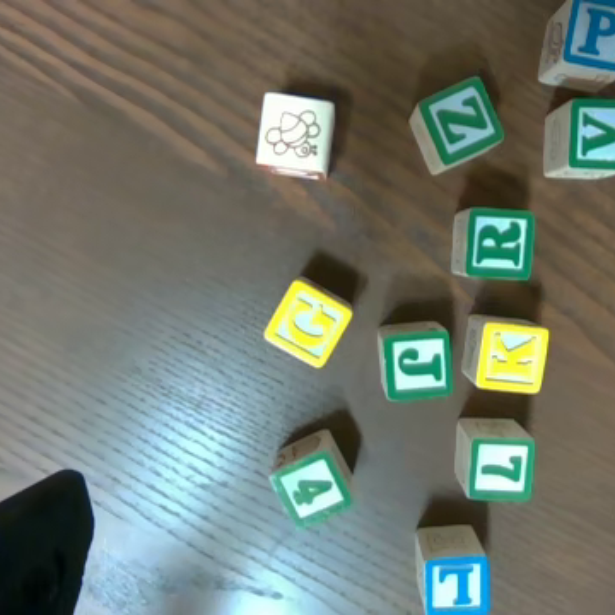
> Along the gripper's own up/down axis, how far is the pale picture cube at [299, 117] from the gripper's pointing line (cm)?
up 4.2 cm
> Going 30 cm along the direction the fingers point: short of the yellow cube at [310, 322] still? Return a boolean.
false
> Left or right of the claw is the yellow cube at [310, 322]?
left
> How far to the side of the end effector does the pale picture cube at [299, 117] lie (cm)?
left 2.3 cm
